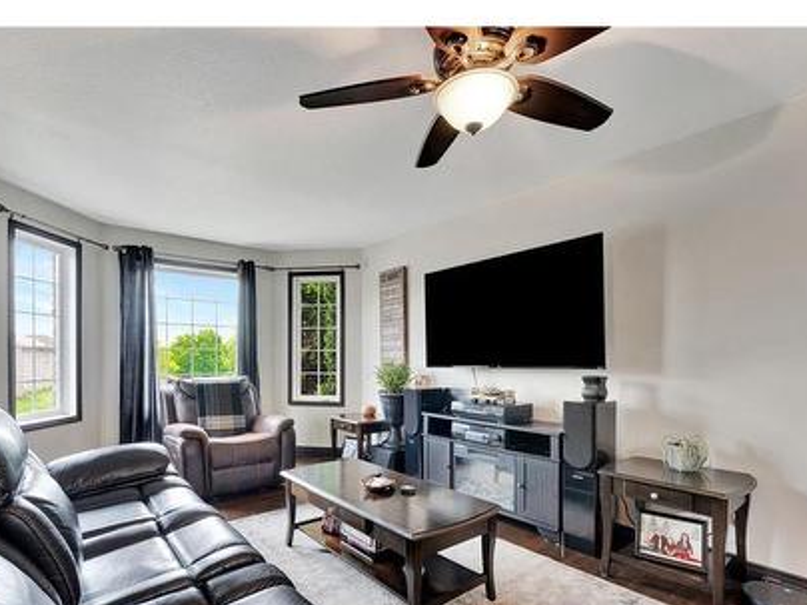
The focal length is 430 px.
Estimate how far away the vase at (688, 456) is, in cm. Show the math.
Edges: (662, 453), (708, 453)
Actual size ≈ 23.0 cm
Apparent size = 708 - 662 = 46 px
Distance = focal length · actual size / apparent size = 430 · 23.0 / 46 = 215.0 cm
